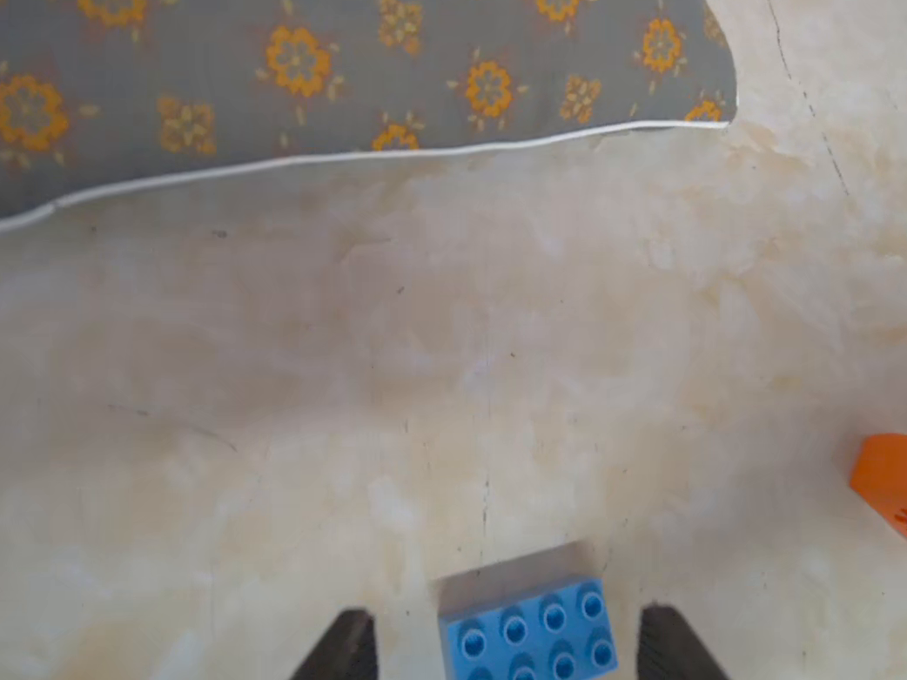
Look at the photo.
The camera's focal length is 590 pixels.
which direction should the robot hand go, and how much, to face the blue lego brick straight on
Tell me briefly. It needs 1.1 centimeters to the right and 11.8 centimeters down.
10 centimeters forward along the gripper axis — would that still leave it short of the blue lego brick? no
